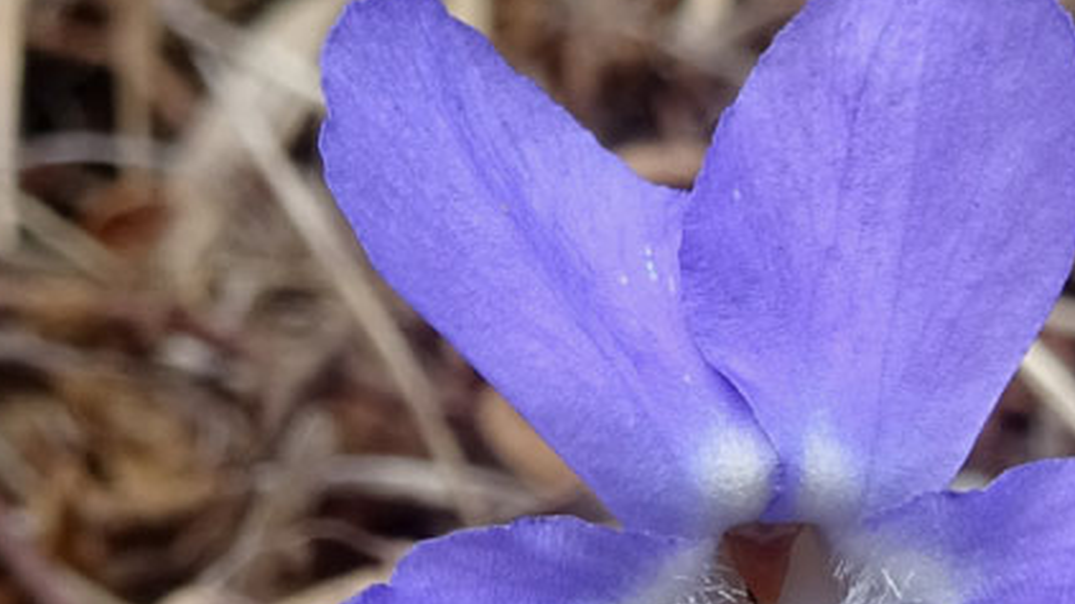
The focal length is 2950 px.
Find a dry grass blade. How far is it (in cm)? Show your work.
Location: (347, 281)
Edge pixels: (215, 62), (480, 510)
Span in the image = sqrt((480 - 215)**2 + (510 - 62)**2) = 521 px
Real span ~ 1.5 cm
Distance = focal length * real span / span in the image = 2950 * 1.5 / 521 = 8.5 cm
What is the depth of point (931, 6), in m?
0.050
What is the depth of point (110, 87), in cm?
10.0
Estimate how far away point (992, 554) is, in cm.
5.1
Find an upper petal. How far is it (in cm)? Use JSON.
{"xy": [892, 207], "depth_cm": 5.0}
